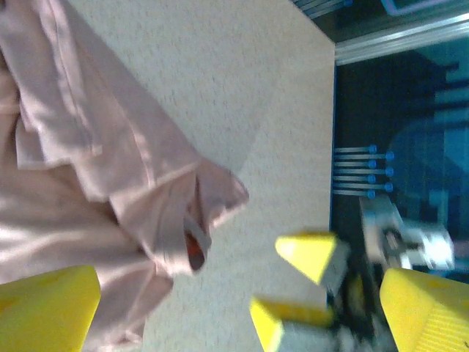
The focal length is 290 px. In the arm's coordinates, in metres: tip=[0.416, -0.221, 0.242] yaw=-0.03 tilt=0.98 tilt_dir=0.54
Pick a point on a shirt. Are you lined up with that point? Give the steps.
Shirt: at (110, 183)
Going straight down, the gripper lands at: (39, 218)
Gap right in the picture ≈ 0.044 m
Gap up in the picture ≈ 0.026 m
Picture right, in the arm's axes = (cos(yaw), sin(yaw)) = (cos(-0.03), sin(-0.03)) = (1.000, -0.030)
Picture up, in the arm's axes = (-sin(yaw), cos(yaw)) = (0.030, 1.000)
Move = gap right × picture right + gap up × picture up = 0.044 × (1.000, -0.030) + 0.026 × (0.030, 1.000) = (0.045, 0.025) m
Target = tip + move = (0.416, -0.221) + (0.045, 0.025) = (0.461, -0.196) m
Length of the move = √(0.045² + 0.025²) = 0.051 m
Lined up (within 0.02 m)? 0.051 ≥ 0.02, so no
